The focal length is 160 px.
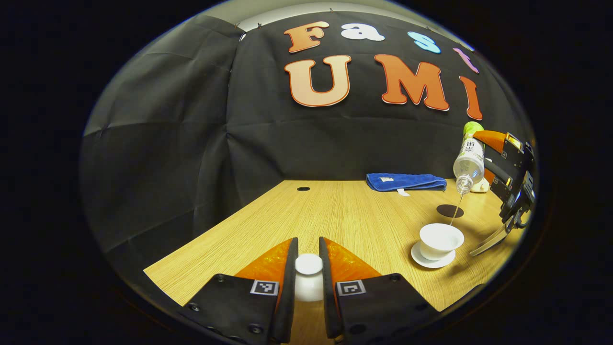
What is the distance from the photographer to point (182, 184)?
1.423ft

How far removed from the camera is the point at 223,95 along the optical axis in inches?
23.05

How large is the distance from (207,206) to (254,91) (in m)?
0.654

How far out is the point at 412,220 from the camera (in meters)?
0.306

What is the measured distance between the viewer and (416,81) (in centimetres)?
42.4

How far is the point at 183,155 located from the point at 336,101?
2.242ft

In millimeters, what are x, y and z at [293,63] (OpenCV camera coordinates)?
(-62, -629, 576)

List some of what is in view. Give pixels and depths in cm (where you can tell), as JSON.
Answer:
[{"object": "white teacup lid", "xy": [308, 264]}, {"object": "table", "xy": [335, 215], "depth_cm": 39.0}, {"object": "folded blue cloth", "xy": [406, 182], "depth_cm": 54.3}, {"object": "open white teacup", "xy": [441, 238]}, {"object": "dark round coaster", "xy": [449, 211]}]

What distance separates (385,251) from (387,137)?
556 millimetres

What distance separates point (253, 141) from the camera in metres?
0.715

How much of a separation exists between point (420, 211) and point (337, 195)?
11.82 inches

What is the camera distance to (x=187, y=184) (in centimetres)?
45.5

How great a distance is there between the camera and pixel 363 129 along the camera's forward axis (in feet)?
2.033

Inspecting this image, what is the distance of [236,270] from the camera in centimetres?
17.6

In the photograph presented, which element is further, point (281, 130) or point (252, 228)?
point (281, 130)

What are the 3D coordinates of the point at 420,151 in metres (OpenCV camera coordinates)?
(0.530, -0.121, 0.560)

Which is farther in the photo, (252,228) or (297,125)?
(297,125)

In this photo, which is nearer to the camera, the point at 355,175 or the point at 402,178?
the point at 402,178
